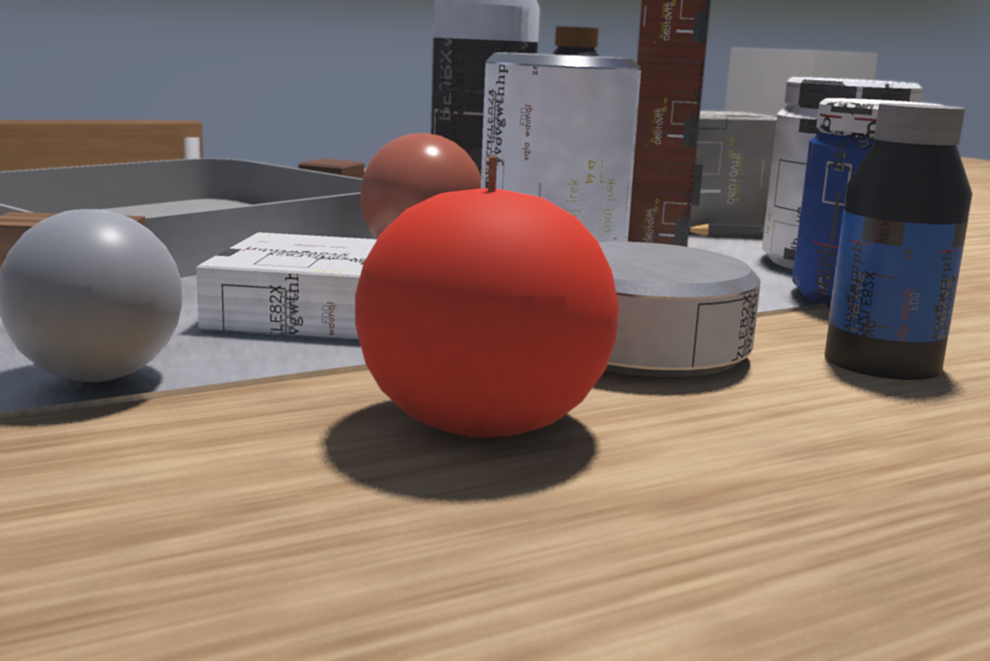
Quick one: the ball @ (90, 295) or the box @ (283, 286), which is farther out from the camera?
the box
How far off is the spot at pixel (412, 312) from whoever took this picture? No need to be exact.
around 276 millimetres
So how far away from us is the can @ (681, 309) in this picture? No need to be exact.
around 357 millimetres
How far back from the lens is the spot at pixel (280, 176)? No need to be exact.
around 669 millimetres
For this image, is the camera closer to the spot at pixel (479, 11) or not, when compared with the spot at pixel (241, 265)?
no
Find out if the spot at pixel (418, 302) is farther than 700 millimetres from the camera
no
